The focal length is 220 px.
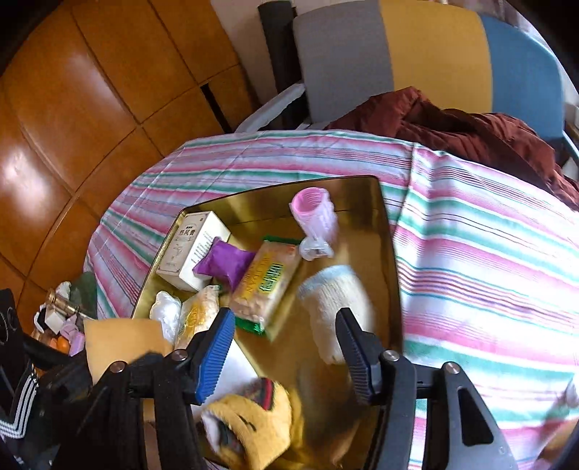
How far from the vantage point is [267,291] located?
0.215 metres

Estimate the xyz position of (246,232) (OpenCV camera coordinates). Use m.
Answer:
(-0.052, -0.028, 0.303)

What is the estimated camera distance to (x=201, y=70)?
2.623ft

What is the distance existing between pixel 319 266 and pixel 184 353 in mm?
180

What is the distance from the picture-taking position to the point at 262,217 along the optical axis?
0.302 m

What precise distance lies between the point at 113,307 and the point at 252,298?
32.5cm

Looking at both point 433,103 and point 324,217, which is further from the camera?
point 433,103

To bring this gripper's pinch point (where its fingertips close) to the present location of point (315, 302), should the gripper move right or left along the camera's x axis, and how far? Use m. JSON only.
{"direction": "right", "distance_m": 0.024}

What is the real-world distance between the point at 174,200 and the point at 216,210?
8.87 inches

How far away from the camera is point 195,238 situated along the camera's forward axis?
0.255 metres

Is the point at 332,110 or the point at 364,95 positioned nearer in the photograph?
the point at 364,95

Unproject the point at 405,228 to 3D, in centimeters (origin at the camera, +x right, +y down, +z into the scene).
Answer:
(13.7, -2.7, 22.5)

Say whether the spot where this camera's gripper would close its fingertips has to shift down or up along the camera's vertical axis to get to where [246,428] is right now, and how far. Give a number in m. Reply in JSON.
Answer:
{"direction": "down", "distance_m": 0.073}

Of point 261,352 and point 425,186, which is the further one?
point 425,186

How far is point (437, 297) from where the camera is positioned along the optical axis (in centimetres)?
17.3

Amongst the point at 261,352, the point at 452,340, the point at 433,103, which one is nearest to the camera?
the point at 452,340

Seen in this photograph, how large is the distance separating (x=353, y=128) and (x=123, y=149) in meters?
0.860

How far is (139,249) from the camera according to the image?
40.0 cm

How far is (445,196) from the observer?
0.229 metres

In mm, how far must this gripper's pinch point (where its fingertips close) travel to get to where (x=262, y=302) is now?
85

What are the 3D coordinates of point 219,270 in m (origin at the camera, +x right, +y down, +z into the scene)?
(-0.074, 0.021, 0.246)

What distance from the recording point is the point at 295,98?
0.733 meters

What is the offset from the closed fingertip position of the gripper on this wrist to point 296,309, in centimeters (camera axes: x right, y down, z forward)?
(1.1, 2.0, 9.0)

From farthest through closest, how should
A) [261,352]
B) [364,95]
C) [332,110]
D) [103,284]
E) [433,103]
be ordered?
[332,110]
[364,95]
[433,103]
[103,284]
[261,352]

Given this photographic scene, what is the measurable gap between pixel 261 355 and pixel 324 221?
0.471 feet

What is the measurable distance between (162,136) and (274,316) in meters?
0.983

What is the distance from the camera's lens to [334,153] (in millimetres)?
343
